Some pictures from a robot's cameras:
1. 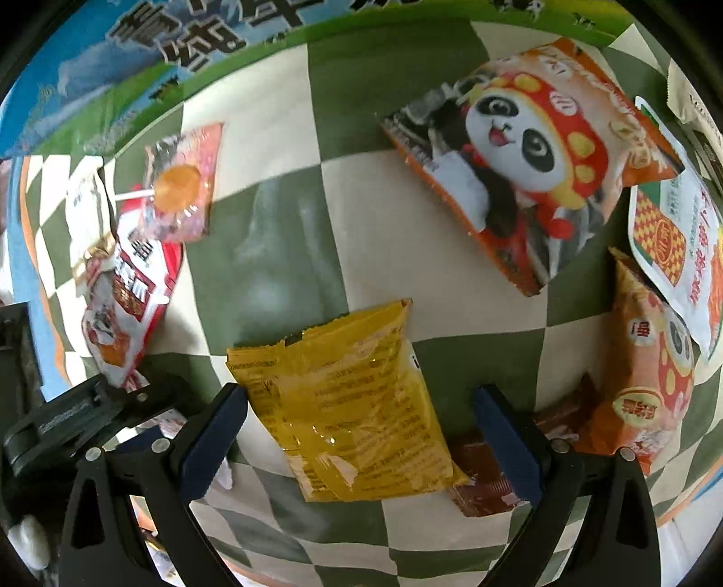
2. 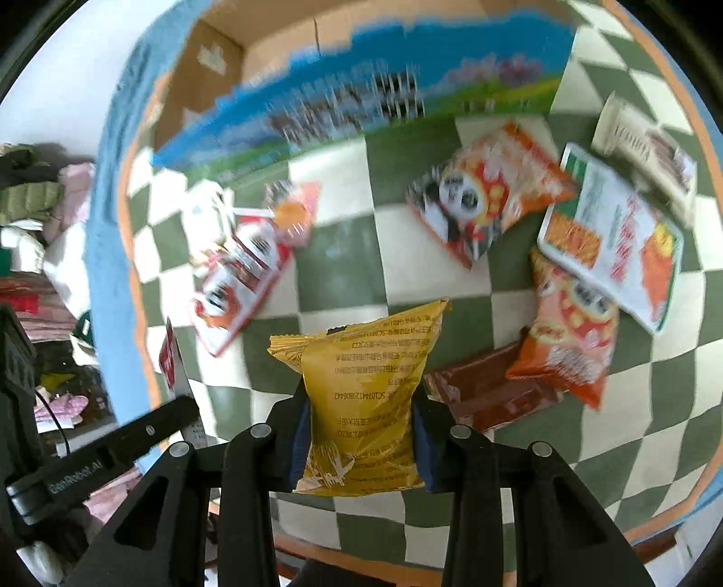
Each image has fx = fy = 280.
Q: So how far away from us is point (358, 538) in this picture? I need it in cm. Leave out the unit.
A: 20.9
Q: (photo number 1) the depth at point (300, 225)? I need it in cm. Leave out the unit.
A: 9.2
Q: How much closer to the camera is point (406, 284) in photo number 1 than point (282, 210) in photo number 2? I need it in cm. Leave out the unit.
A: 12.2
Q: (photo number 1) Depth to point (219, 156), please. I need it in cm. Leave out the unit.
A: 9.0
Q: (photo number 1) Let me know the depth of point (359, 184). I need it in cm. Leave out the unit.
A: 8.5
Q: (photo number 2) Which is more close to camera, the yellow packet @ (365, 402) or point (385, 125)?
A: yellow packet @ (365, 402)
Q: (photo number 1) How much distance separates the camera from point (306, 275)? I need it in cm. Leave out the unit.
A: 9.5
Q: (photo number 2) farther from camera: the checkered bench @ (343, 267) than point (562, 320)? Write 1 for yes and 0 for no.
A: 1
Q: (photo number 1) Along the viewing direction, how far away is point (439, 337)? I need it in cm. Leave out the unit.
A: 9.1
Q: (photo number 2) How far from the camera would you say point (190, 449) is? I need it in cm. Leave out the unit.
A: 6.5
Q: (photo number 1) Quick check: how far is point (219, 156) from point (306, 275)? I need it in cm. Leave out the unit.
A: 6.2
